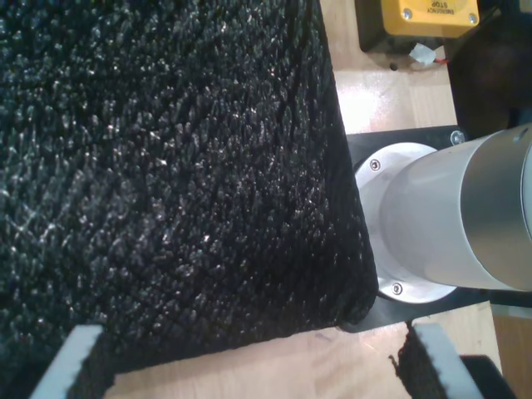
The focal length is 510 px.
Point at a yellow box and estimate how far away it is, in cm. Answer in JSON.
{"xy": [450, 18], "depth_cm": 37.2}
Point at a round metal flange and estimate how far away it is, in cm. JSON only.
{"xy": [401, 286], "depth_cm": 38.0}
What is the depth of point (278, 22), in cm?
29.6
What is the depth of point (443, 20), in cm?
37.0
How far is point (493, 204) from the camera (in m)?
0.26
